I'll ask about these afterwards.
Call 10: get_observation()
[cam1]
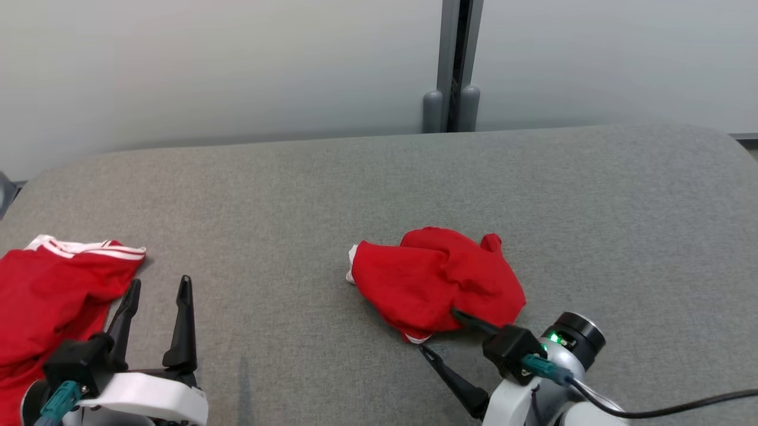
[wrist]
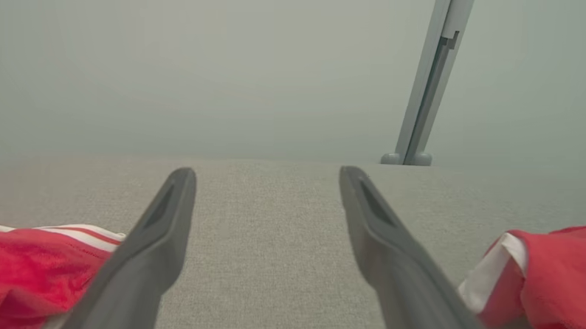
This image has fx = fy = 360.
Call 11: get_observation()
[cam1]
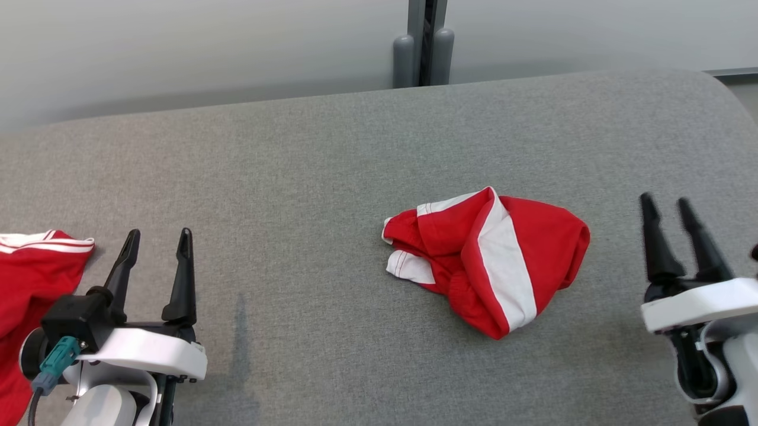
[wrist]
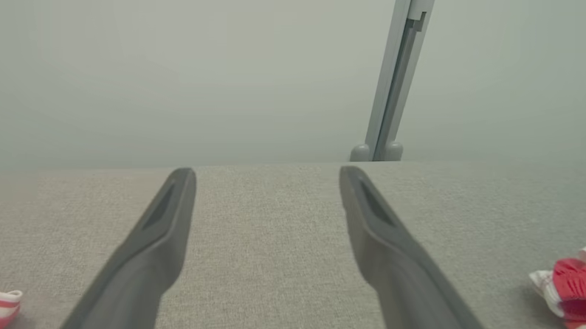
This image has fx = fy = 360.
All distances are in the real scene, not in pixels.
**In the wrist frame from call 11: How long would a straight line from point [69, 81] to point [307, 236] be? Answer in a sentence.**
A straight line from point [69, 81] to point [307, 236] would be 0.489 m long.

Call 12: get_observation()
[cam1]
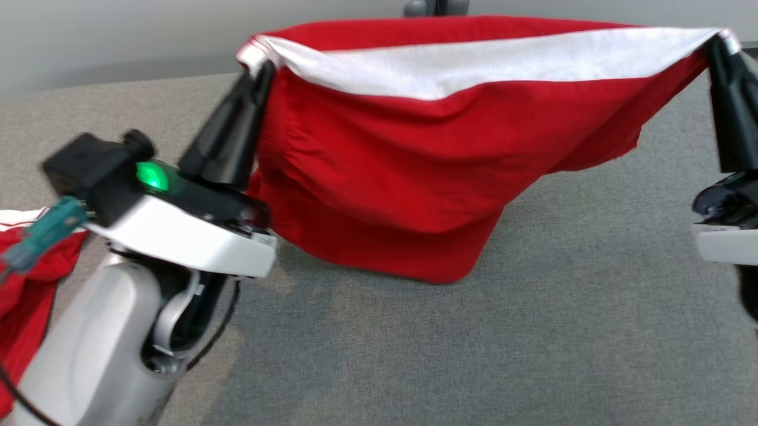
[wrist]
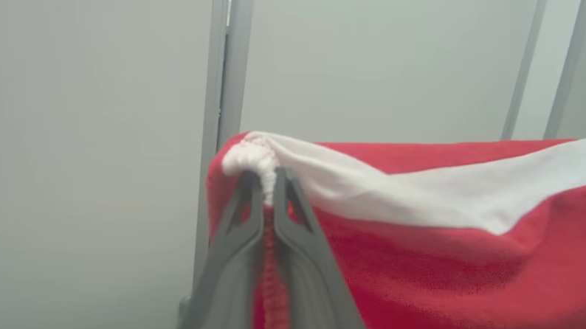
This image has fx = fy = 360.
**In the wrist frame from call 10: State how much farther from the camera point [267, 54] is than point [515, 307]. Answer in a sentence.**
The distance from the camera to point [267, 54] minus the distance to point [515, 307] comes out to 0.421 m.

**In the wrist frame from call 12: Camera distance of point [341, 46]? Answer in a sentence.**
The distance between the lens and point [341, 46] is 0.763 m.

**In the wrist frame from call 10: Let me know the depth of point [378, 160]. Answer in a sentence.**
Relative to the camera, point [378, 160] sits at a depth of 0.817 m.

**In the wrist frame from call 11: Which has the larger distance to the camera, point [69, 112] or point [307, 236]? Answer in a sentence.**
Looking at point [69, 112] and point [307, 236], the one further back is point [69, 112].

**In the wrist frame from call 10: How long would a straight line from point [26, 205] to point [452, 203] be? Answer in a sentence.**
Point [452, 203] lies at a distance from point [26, 205] of about 0.451 m.

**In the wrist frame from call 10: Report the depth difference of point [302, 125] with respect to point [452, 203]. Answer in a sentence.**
Point [302, 125] sits deeper in the scene than point [452, 203], by 0.329 m.

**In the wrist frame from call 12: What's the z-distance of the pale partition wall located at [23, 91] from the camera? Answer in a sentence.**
Along the camera's viewing axis, the pale partition wall located at [23, 91] is 0.458 m out.

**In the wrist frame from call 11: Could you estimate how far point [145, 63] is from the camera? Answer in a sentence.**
Looking through the camera, point [145, 63] is about 0.572 m away.

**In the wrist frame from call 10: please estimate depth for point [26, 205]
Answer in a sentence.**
Seen from the camera, point [26, 205] lies at a depth of 0.345 m.

